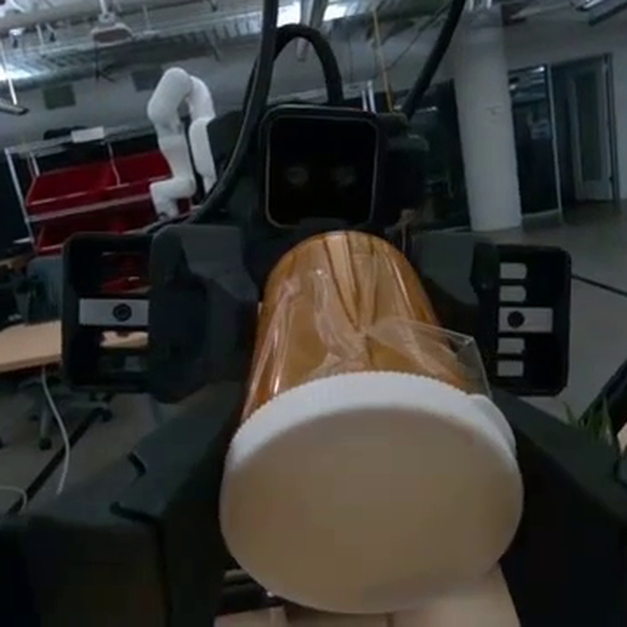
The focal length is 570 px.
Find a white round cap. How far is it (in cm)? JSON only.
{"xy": [373, 485], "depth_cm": 7.4}
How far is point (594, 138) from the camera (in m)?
5.21
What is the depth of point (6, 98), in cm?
467.6
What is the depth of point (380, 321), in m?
0.09
